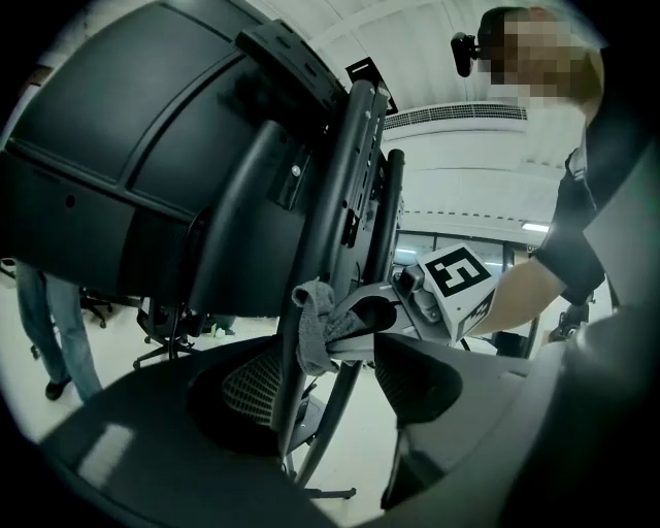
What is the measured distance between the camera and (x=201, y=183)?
0.538 feet

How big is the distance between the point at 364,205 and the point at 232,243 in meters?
0.26

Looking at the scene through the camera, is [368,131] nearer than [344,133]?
No

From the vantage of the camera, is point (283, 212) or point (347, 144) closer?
point (347, 144)

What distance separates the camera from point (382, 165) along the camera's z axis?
388 mm

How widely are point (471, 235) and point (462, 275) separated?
4043 millimetres

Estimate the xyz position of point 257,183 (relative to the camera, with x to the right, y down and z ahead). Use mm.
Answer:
(-102, -110, 198)

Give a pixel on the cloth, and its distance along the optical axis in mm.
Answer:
(316,331), 122 mm

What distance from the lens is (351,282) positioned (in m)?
0.44

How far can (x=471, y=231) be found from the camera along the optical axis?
105.96 inches

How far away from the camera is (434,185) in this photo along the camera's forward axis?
2166 mm

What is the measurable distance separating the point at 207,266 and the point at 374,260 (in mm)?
311

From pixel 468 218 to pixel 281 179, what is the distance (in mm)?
3905

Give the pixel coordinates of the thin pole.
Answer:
(295, 396)

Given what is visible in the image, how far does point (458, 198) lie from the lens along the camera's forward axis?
2227 mm

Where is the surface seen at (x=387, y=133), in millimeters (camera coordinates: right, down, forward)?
(589, -1287, 1272)

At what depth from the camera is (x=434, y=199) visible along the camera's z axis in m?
2.55

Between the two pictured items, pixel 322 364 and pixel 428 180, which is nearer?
pixel 322 364

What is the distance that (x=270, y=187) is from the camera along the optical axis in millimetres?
214
